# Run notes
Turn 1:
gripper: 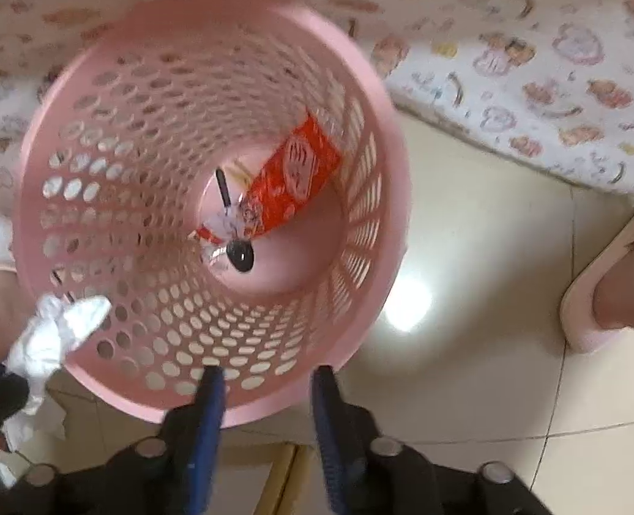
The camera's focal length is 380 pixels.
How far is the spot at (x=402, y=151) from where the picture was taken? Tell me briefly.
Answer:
About 0.155 m.
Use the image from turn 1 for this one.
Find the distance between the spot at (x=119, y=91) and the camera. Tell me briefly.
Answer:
Close to 0.219 m.
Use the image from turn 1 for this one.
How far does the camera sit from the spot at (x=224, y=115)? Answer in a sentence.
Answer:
The camera is 0.309 m from the spot at (x=224, y=115).
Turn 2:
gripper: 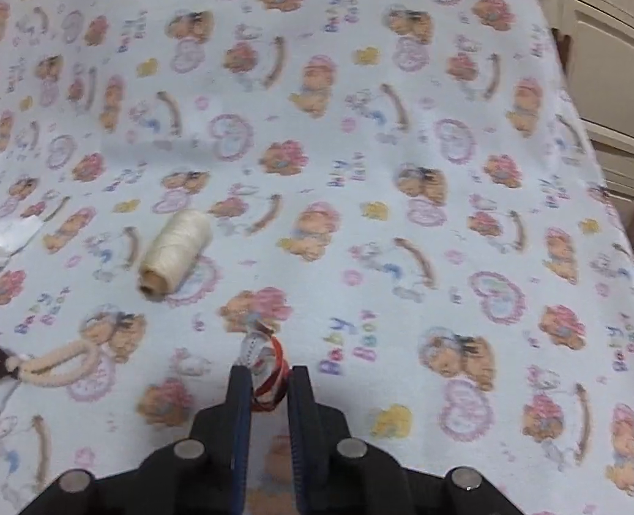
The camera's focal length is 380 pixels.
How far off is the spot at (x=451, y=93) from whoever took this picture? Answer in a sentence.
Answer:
Its depth is about 0.253 m.
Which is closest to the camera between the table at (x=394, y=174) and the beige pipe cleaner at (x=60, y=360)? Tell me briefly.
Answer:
The beige pipe cleaner, by the look of it.
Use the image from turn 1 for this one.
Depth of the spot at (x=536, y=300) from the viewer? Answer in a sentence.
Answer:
That's 0.352 m.
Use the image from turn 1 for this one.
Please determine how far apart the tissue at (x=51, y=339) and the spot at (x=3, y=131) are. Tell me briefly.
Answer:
0.220 m or so.
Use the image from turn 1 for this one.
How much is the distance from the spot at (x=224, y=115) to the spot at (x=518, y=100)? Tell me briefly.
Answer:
Somewhere around 0.246 m.
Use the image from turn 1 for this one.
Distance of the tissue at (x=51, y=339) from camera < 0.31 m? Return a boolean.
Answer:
True
